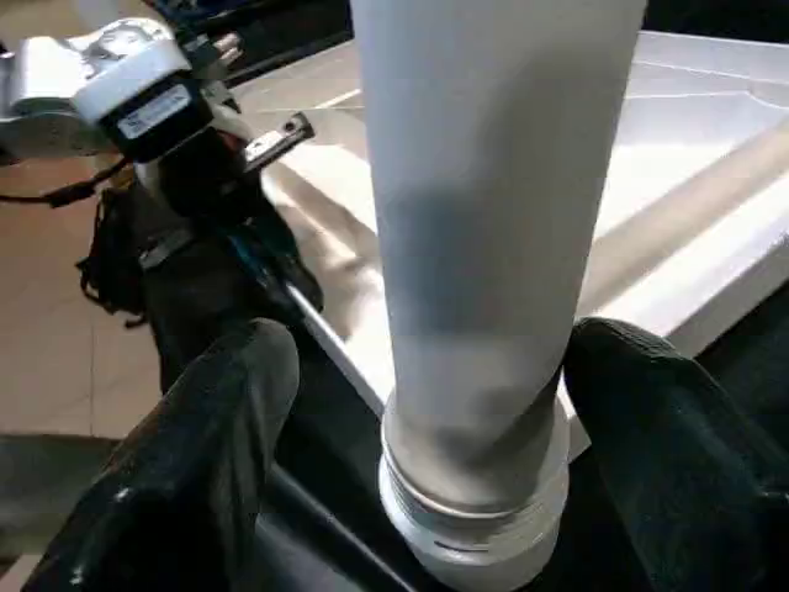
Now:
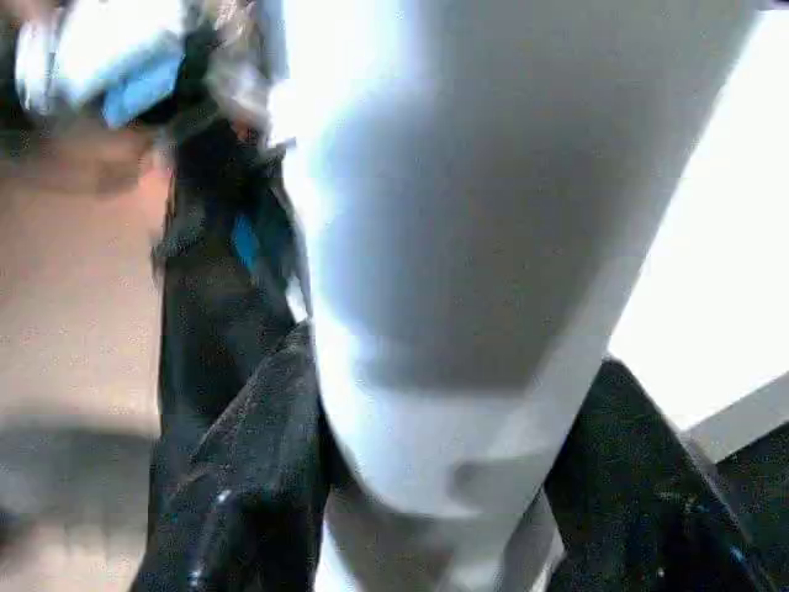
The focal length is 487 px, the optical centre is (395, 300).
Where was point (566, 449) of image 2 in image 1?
on the gripper
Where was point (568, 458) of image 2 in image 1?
on the gripper
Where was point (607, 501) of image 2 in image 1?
on the gripper
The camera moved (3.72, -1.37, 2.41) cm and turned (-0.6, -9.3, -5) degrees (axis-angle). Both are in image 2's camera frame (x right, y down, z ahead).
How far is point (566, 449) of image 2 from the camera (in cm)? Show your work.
In image 1: it moves with the camera, so can't triangulate
Estimated depth ≈ 7.8 cm
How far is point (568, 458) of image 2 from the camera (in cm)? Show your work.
In image 1: it moves with the camera, so can't triangulate
Estimated depth ≈ 7.7 cm
